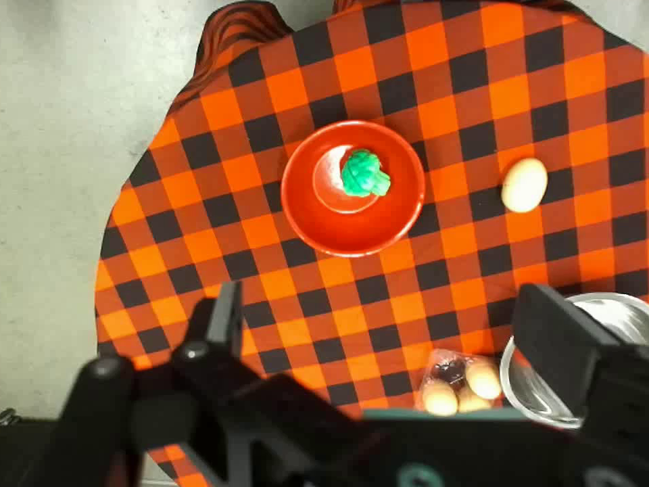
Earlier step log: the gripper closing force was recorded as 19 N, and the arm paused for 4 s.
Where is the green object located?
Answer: In the red bowl
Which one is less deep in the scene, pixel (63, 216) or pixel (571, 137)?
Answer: pixel (571, 137)
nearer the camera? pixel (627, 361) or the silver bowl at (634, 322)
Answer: pixel (627, 361)
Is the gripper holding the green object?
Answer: No, the gripper is not holding the green object.
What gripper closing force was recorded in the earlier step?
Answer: The recorded gripper closing force was 19 N.
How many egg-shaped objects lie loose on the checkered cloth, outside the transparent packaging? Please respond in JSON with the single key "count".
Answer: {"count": 1}
